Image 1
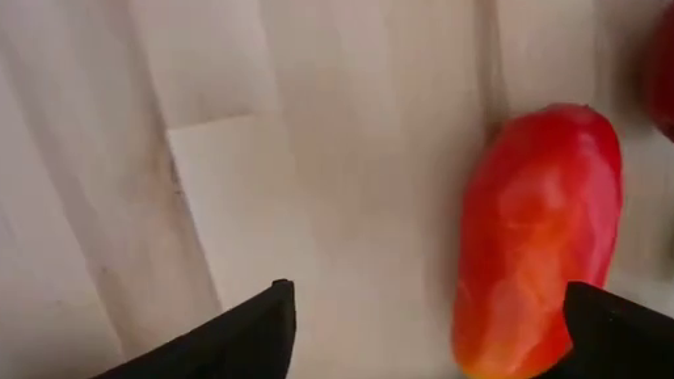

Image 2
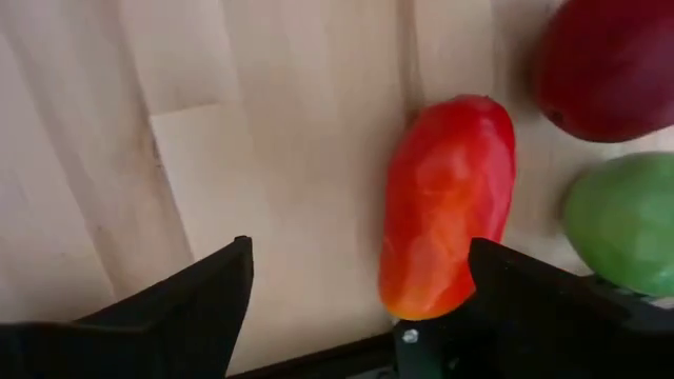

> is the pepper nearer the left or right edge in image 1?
right
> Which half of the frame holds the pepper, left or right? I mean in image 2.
right
